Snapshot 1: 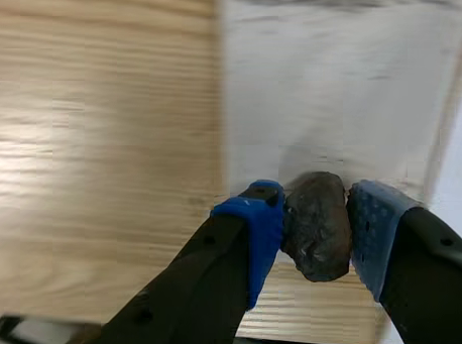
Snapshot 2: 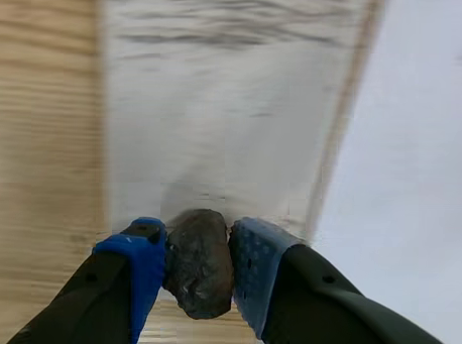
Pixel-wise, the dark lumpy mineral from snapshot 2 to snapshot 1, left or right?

right

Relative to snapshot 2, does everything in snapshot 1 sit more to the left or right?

right

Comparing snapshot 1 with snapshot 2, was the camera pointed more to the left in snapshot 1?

yes

